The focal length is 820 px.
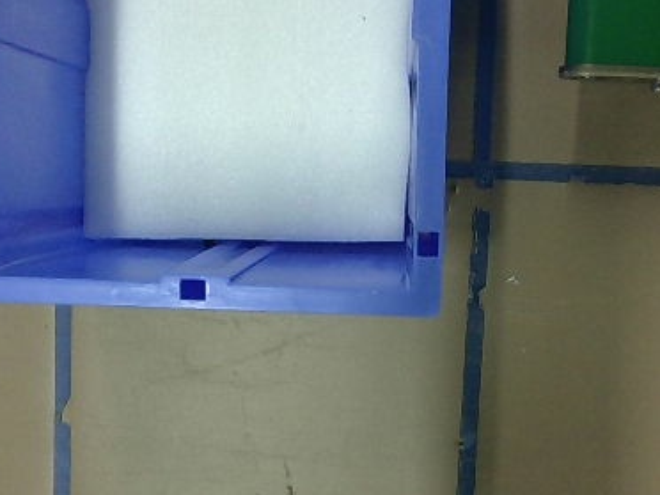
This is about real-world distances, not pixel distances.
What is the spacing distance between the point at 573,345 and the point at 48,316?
0.31m

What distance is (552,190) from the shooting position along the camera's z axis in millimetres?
455

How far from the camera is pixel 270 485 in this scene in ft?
1.60

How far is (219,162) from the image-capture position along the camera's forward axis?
435mm

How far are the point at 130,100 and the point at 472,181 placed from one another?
19.1 cm

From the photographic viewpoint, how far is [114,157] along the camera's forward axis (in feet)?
1.44

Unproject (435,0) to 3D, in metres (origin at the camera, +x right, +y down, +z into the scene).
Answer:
(0.041, -0.097, 0.321)

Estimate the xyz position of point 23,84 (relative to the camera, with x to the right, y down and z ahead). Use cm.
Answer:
(-13.9, -7.4, 37.6)

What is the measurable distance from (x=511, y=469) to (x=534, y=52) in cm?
23.7

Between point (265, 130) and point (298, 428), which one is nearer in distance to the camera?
point (265, 130)

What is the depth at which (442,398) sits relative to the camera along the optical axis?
0.47m

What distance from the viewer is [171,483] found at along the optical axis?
492 millimetres

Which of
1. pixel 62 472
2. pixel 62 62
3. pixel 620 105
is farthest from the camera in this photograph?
pixel 62 472

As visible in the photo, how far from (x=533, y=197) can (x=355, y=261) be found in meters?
0.12

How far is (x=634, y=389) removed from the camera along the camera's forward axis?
1.514ft

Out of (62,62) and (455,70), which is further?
(455,70)

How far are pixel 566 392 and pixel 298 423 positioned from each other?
15.6cm

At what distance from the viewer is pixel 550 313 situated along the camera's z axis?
46.2 cm

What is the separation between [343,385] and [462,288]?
0.09m

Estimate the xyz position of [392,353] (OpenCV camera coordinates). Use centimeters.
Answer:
(3.6, 6.1, 47.2)

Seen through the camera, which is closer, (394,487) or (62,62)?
(62,62)

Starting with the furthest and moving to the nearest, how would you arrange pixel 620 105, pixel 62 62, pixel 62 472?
1. pixel 62 472
2. pixel 620 105
3. pixel 62 62

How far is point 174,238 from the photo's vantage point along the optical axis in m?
0.44
